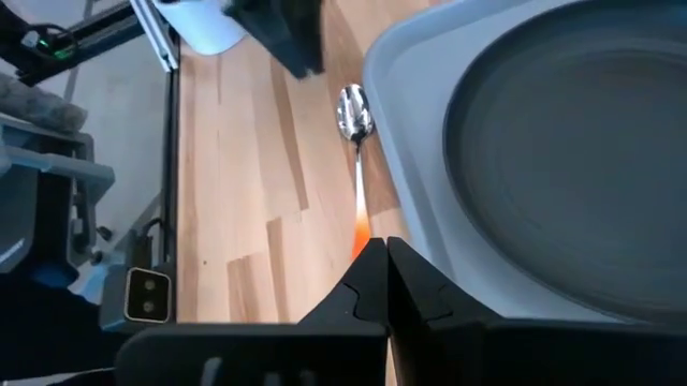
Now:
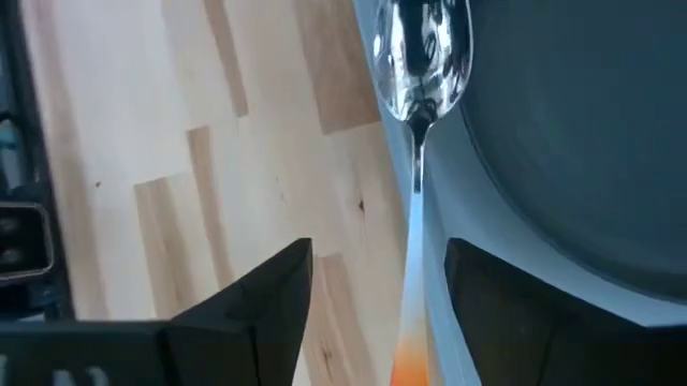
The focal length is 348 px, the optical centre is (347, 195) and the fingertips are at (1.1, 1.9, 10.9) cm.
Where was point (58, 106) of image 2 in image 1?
[187, 212]
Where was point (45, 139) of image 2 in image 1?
[177, 234]
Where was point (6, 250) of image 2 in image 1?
[145, 302]
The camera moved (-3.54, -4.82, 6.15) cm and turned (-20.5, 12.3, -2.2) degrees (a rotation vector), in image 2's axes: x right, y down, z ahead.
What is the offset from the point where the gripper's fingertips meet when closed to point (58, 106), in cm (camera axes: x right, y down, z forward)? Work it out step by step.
Match in image 1: (187, 212)
Lens distortion: small
Corrected for the turn = (187, 212) rotated by (20.5, -12.3, 2.2) degrees = (73, 67)
Parallax in y = 67 - 106 = -39 px
Pixels from centre = 67 - 195 = -128 px
Depth = (focal length · move down - pixels from centre · move ahead) / parallax = (348 · (-4.82) - (-128) · 6.15) / (-39) = (-1677.36 - (-787.2)) / (-39) = -890.16 / (-39) = 22.8 cm
Right of the camera ≈ -19.2 cm
Down from the camera ≈ -5.9 cm
From the fingertips = (right, down, depth) - fingertips = (-19.2, -5.9, 22.8) - (1.1, 1.9, 10.9) = (-20.3, -7.8, 11.9) cm
Between the fingers? no
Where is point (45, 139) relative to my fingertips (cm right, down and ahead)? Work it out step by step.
Match in image 1: (177, 234)
Lens distortion: small
Corrected for the turn = (177, 234) rotated by (20.5, -12.3, 2.2) degrees = (65, 94)
Parallax in y = 94 - 139 = -45 px
Pixels from centre = 94 - 195 = -101 px
Depth = (focal length · move down - pixels from centre · move ahead) / parallax = (348 · (-4.82) - (-101) · 6.15) / (-45) = (-1677.36 - (-621.15)) / (-45) = -1056.21 / (-45) = 23.5 cm
Right of the camera ≈ -20.7 cm
Down from the camera ≈ -3.8 cm
From the fingertips = (right, down, depth) - fingertips = (-20.7, -3.8, 23.5) - (1.1, 1.9, 10.9) = (-21.8, -5.7, 12.6) cm
Between the fingers? no
